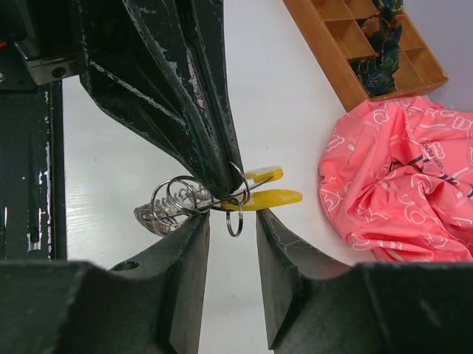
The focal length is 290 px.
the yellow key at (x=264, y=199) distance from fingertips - 0.02 m
